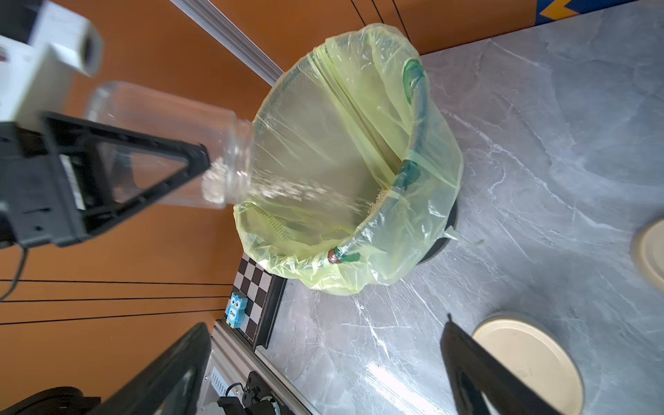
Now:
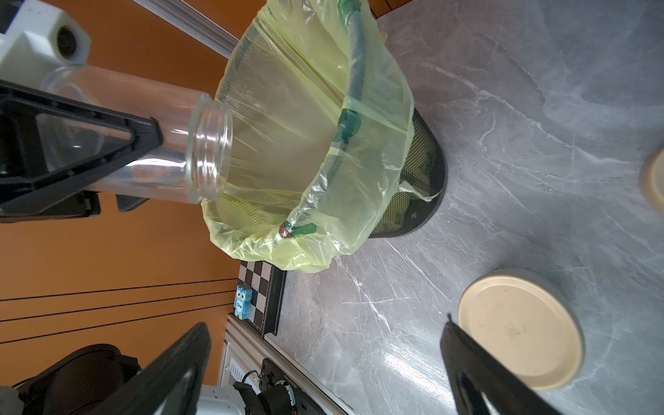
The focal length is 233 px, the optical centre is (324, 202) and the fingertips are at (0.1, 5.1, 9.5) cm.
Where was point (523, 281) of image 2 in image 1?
[531, 327]
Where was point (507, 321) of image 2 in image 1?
[515, 363]
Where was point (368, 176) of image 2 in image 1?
[415, 218]
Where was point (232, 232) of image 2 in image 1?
[269, 247]
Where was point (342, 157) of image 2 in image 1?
[400, 200]
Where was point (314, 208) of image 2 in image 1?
[368, 241]
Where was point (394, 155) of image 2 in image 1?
[440, 203]
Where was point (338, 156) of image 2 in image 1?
[397, 200]
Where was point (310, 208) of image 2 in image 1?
[364, 240]
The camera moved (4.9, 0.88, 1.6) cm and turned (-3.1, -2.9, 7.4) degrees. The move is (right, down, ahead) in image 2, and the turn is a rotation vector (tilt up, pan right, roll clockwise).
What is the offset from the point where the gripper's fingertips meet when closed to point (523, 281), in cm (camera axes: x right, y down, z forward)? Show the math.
In image 1: (531, 327)
Lens distortion: small
Without the rotation = (531, 327) rotated by (3.1, 2.9, -7.4) degrees = (562, 288)
Shift in x = 562 − 523 = 39 px
Pixels from centre = 562 − 324 = 238 px
Depth = (focal length × move right − pixels from centre × move ahead) / shift = (233 × 4.9 − 238 × 1.6) / 39 = (1141.7 − 380.8) / 39 = 760.9 / 39 = 19.5 cm
Right of the camera ≈ 16.7 cm
Down from the camera ≈ 6.2 cm
Offset = (right, down, depth) − fingertips = (16.7, 6.2, 19.5) − (0.1, 5.1, 9.5) = (16.6, 1.1, 10.0) cm
Would the fingertips close on that exact spot? no
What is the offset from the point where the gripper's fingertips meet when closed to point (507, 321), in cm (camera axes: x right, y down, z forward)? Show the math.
In image 1: (515, 363)
Lens distortion: small
Without the rotation = (515, 363) rotated by (3.1, 2.9, -7.4) degrees = (548, 325)
Shift in x = 548 − 507 = 41 px
Pixels from centre = 548 − 324 = 224 px
Depth = (focal length × move right − pixels from centre × move ahead) / shift = (233 × 4.9 − 224 × 1.6) / 41 = (1141.7 − 358.4) / 41 = 783.3 / 41 = 19.1 cm
Right of the camera ≈ 15.0 cm
Down from the camera ≈ 9.1 cm
Offset = (right, down, depth) − fingertips = (15.0, 9.1, 19.1) − (0.1, 5.1, 9.5) = (14.9, 4.0, 9.6) cm
Would the fingertips close on that exact spot? no
